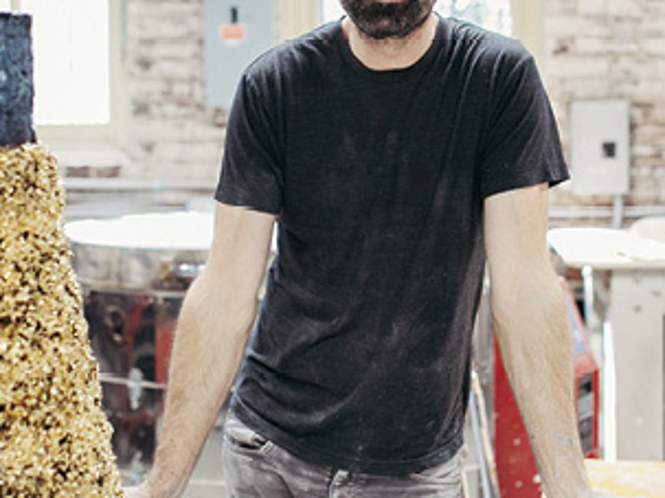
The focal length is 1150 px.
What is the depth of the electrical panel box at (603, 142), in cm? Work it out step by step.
Endpoints: (599, 98), (598, 197)
True span ≈ 40.6 cm
Apparent span = sqrt((599 - 598)^2 + (197 - 98)^2) = 99 px
Depth = focal length * true span / apparent span = 1150 * 40.6 / 99 = 471.6 cm
